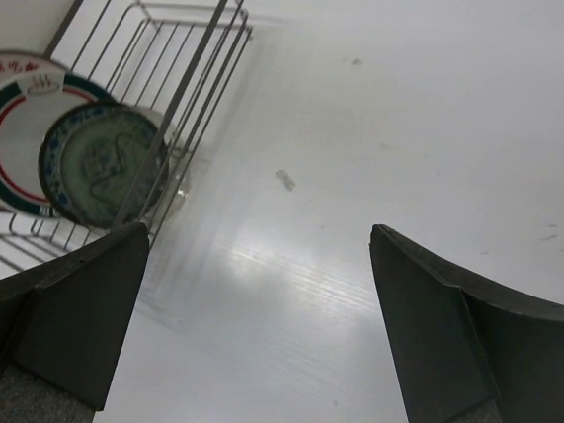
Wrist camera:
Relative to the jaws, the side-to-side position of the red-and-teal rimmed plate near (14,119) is 28.5 centimeters to the left.
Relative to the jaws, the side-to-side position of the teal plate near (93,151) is 19.9 centimeters to the left.
